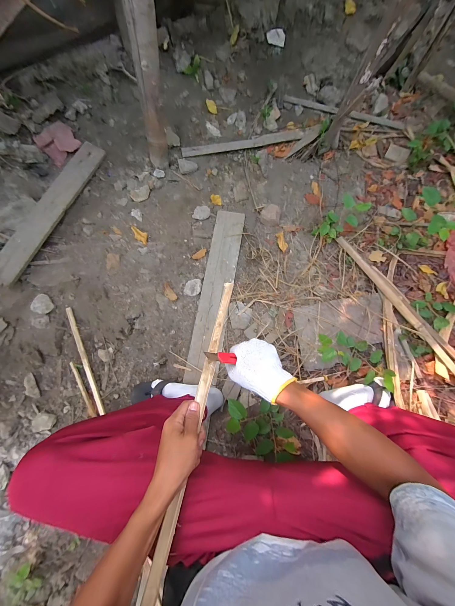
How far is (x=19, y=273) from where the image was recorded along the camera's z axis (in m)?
0.759

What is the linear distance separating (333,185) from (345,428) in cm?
92.2

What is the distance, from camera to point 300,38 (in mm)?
935

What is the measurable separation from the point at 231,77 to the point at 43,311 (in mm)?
1174

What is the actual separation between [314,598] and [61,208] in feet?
3.610

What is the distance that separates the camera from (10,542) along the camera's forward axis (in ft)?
2.087

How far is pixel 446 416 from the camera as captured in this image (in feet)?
2.201

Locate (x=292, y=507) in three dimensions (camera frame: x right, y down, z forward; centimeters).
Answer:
(10.9, 34.5, 38.2)

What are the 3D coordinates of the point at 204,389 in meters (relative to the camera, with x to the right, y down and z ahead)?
(-0.041, 0.155, 0.405)

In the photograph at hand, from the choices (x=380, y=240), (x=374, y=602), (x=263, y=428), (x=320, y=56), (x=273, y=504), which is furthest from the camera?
(x=320, y=56)

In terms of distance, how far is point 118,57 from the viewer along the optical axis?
844mm

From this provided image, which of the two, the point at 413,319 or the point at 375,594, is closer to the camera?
the point at 375,594

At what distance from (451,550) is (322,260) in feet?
2.441

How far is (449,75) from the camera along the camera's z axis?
3.496 ft

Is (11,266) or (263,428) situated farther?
(11,266)

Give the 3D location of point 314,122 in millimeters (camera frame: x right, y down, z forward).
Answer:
(354, -735, 924)

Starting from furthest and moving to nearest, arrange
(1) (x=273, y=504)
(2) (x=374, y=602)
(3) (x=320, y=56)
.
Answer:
(3) (x=320, y=56)
(1) (x=273, y=504)
(2) (x=374, y=602)

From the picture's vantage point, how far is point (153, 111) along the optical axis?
69.0 centimetres

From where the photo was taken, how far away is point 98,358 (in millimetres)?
777

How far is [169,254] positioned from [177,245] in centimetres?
4.7

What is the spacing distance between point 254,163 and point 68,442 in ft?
3.404

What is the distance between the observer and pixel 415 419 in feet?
1.662
